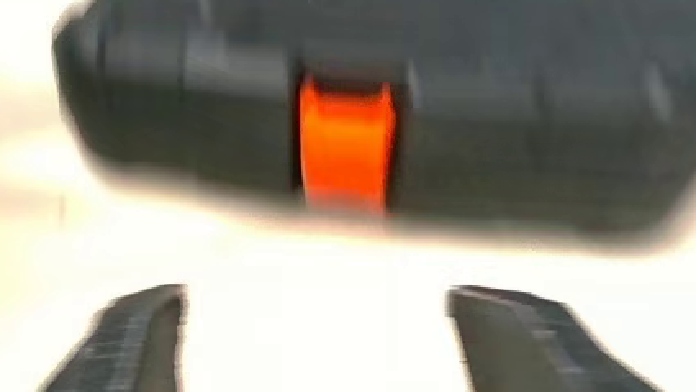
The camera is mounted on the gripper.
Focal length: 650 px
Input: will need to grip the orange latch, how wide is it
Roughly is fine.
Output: 1 in
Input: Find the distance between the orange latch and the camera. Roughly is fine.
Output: 8 in
